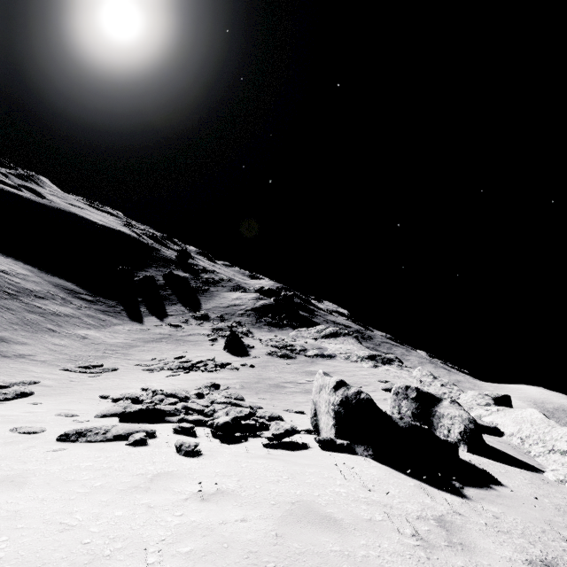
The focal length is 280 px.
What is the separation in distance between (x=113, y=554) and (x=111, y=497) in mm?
1353

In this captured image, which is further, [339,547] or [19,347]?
[19,347]

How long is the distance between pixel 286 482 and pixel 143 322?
1572 inches

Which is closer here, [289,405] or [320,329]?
[289,405]

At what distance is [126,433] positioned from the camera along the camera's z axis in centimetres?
700

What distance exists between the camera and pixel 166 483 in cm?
437

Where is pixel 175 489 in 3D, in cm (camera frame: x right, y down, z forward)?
(-158, 302, 415)

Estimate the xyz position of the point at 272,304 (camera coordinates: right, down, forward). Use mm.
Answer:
(-2019, 3796, 51688)

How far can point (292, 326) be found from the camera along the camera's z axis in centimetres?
4506

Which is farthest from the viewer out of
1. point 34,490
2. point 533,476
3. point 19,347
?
point 19,347

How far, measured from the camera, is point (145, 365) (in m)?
24.2

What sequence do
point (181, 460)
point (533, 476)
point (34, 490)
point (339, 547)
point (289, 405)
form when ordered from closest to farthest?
1. point (339, 547)
2. point (34, 490)
3. point (181, 460)
4. point (533, 476)
5. point (289, 405)

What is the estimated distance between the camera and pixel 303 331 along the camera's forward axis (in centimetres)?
4225

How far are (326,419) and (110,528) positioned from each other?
19.2 ft

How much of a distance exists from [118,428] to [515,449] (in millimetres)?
14296

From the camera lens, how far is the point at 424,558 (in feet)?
10.3

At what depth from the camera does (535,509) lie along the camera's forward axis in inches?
213

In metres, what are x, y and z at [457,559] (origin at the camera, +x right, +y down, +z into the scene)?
(2.00, 3.17, 3.25)

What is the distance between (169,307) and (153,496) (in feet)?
151

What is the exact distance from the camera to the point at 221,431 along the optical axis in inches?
318

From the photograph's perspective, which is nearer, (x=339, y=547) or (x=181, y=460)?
(x=339, y=547)

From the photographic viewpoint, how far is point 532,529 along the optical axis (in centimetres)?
456

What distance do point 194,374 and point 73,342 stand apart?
14456 millimetres
